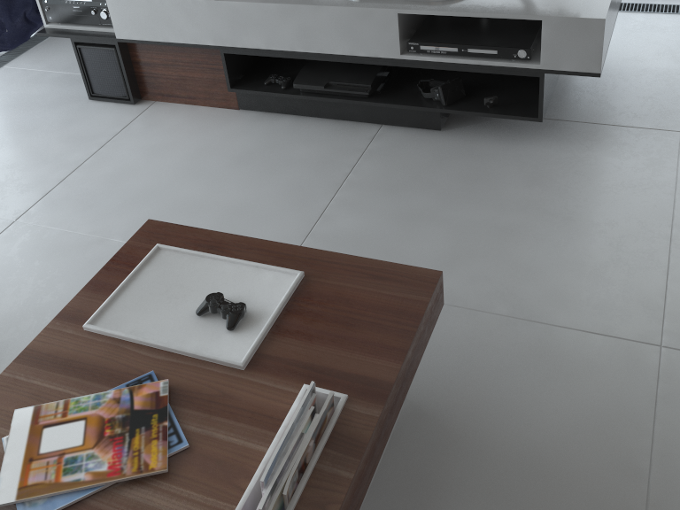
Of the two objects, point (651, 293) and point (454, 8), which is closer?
point (651, 293)

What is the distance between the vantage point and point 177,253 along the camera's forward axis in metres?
1.92

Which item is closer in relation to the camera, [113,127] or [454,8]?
[454,8]

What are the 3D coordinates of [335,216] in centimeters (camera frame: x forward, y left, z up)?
(257, 2, 13)

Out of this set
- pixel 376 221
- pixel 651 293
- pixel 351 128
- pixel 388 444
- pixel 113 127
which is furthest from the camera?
pixel 113 127

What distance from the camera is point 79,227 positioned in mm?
2665

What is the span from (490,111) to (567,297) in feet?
2.79

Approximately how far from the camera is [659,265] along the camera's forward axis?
2.23 m

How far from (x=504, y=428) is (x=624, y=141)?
1344mm

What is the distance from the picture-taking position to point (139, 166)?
2948 mm

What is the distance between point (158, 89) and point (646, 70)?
204 cm

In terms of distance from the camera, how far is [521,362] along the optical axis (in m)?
2.01

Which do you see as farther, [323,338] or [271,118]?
[271,118]

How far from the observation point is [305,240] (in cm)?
248

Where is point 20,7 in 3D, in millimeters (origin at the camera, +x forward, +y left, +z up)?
(4171, 1765, 1363)

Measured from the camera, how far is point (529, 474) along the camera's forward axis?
1761mm

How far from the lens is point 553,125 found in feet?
9.43

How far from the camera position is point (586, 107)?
2.95 metres

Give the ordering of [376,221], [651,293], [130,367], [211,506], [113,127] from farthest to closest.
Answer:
1. [113,127]
2. [376,221]
3. [651,293]
4. [130,367]
5. [211,506]

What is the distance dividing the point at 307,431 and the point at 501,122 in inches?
72.3

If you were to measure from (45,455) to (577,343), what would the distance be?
129 centimetres

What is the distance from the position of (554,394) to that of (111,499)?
1050 millimetres

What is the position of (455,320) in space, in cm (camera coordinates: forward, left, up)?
(214, -31, -17)
